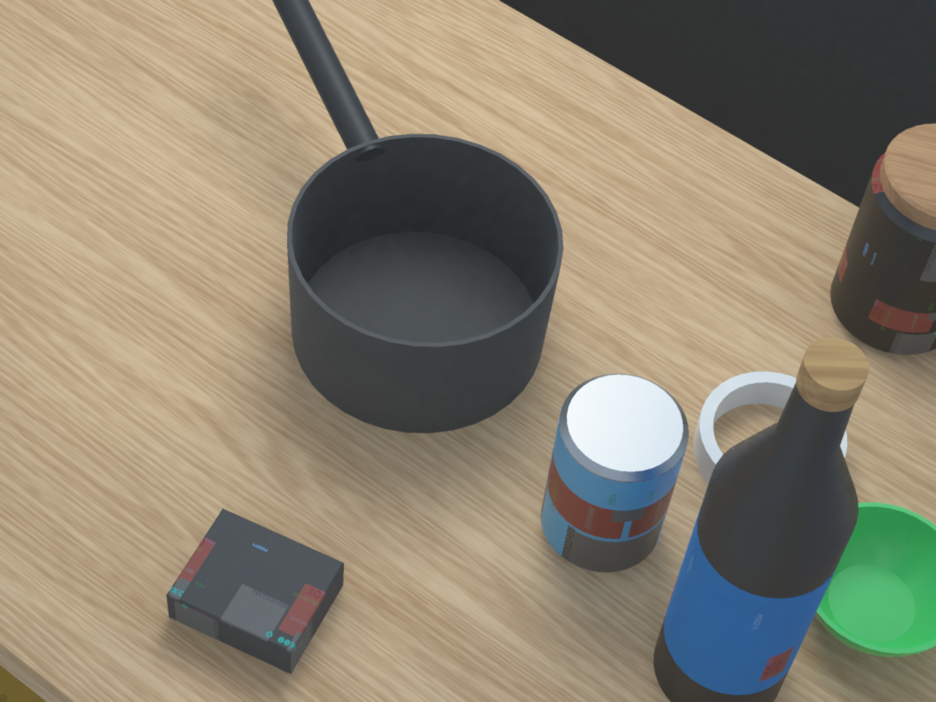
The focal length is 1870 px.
Does the can at 612,471 measure less than 10cm from side to side? Answer: yes
Find the depth of the bottle at 765,542. Answer: 91.5cm
camera to the bowl at 884,584 distance pls Answer: 112.7cm
